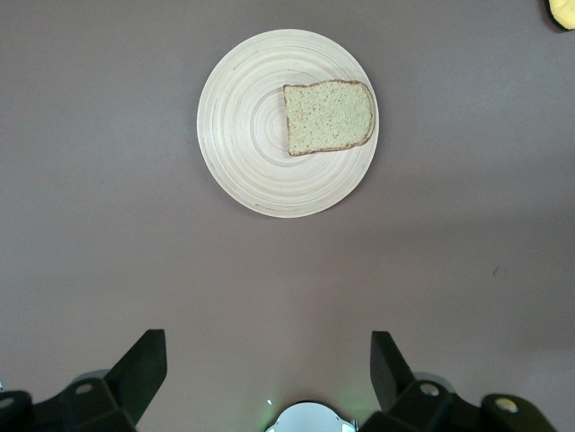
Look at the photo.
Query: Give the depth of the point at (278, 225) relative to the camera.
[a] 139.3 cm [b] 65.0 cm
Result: b
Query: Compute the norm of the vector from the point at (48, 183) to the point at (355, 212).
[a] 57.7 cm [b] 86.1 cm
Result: a
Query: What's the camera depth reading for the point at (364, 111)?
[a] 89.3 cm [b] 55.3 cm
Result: b
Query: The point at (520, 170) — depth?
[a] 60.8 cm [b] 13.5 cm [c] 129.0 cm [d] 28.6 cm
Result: a
